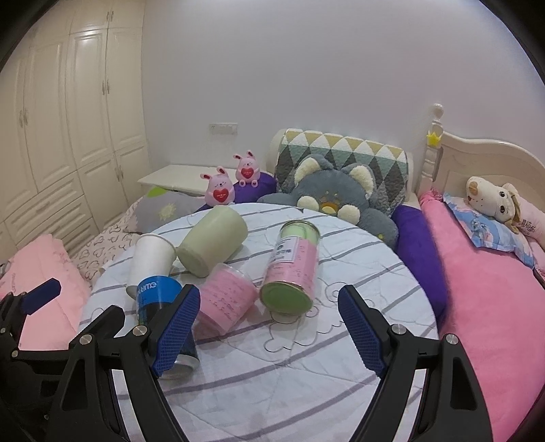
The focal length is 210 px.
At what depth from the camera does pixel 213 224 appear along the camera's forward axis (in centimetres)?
31.4

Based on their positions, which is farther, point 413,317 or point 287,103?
point 287,103

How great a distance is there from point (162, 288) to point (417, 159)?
121.6cm

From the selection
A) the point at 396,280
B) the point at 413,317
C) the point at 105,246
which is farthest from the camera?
the point at 105,246

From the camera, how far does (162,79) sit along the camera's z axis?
1210 millimetres

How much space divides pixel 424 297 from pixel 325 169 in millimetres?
723

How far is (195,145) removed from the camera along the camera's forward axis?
1.448m

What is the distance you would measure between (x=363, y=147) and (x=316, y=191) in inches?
14.07

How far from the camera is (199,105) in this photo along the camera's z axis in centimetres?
124.7

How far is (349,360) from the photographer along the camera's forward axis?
0.196m

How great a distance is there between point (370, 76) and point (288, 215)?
0.934 metres

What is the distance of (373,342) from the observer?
0.222ft

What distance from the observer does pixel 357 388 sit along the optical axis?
165 mm

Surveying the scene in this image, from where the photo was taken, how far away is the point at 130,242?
1.049m

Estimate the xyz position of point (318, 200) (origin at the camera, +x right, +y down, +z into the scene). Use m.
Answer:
(0.208, -0.140, 0.863)

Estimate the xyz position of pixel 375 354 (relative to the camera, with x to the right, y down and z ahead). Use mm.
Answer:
(41, 47, 64)

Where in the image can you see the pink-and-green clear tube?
(292,265)

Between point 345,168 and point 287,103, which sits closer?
point 345,168
